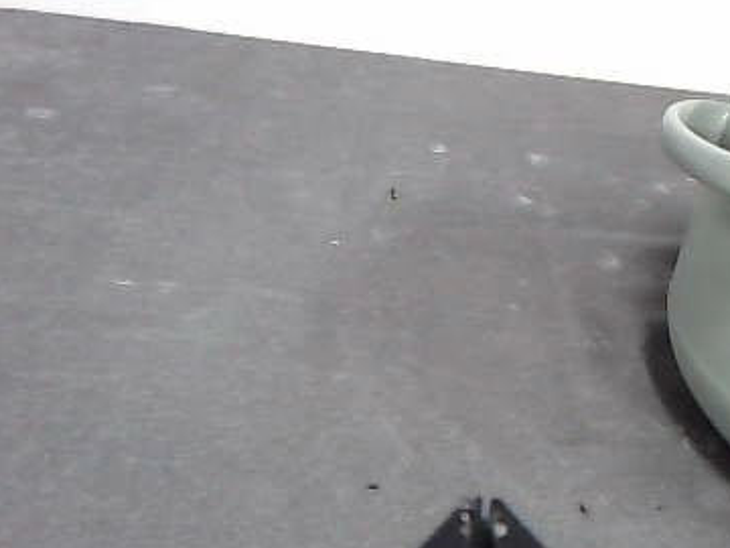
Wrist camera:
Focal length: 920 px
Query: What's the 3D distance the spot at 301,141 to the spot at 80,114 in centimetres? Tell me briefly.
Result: Roughly 12.9cm.
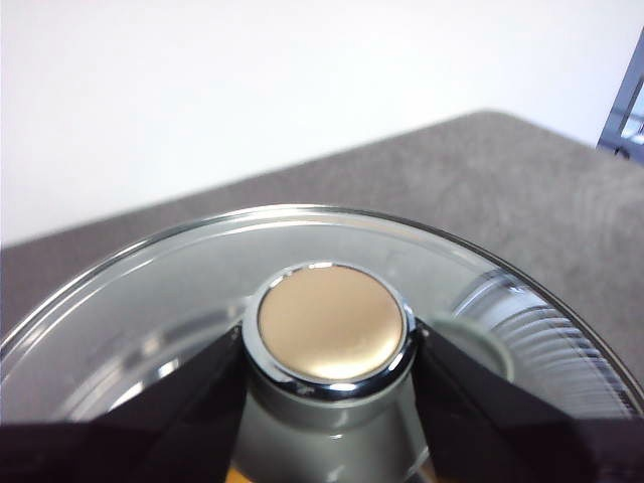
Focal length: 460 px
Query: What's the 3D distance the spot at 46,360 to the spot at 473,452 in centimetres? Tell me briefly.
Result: Roughly 14.0cm.
